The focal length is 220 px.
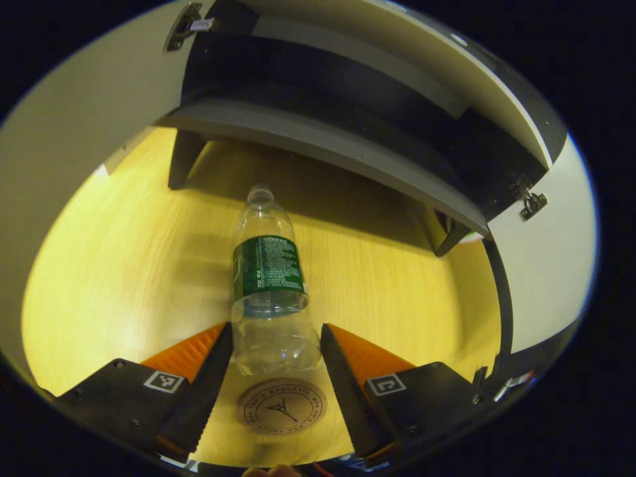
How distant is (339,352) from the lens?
0.10m

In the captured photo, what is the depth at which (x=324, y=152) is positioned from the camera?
0.14 metres

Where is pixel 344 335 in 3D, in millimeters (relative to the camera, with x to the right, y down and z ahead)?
(19, 69, 122)

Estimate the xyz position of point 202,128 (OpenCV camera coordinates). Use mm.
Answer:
(-74, -86, 109)

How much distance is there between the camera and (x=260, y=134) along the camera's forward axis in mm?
121

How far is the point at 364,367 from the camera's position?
0.283ft

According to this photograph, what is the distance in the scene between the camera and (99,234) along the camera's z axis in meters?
0.12

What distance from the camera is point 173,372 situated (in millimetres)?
61

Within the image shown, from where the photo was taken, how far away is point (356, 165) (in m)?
0.15

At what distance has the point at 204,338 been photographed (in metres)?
0.10

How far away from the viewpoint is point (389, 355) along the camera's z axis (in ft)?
0.32

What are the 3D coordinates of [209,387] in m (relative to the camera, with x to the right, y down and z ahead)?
(-0.049, 0.086, 0.070)
